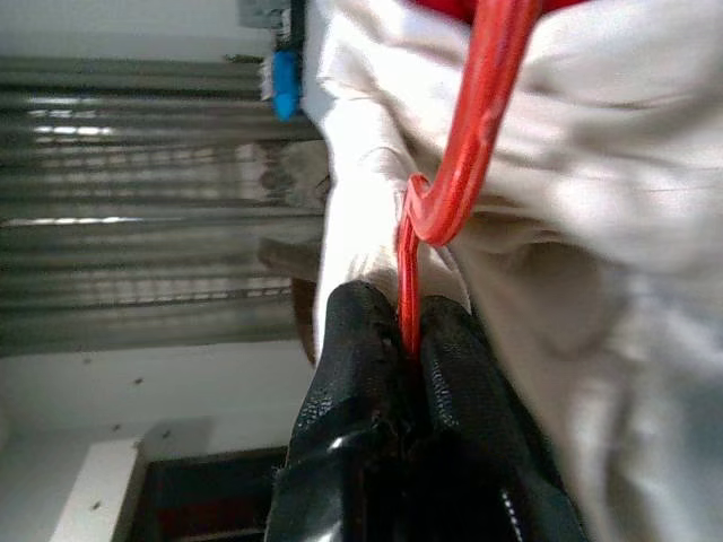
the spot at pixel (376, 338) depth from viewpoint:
7 cm.
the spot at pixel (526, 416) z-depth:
6 cm.
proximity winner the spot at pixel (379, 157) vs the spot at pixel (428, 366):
The spot at pixel (428, 366).
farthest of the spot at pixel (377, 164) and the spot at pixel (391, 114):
The spot at pixel (391, 114).
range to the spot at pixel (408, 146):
15 cm.
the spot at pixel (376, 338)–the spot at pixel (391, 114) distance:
11 cm.
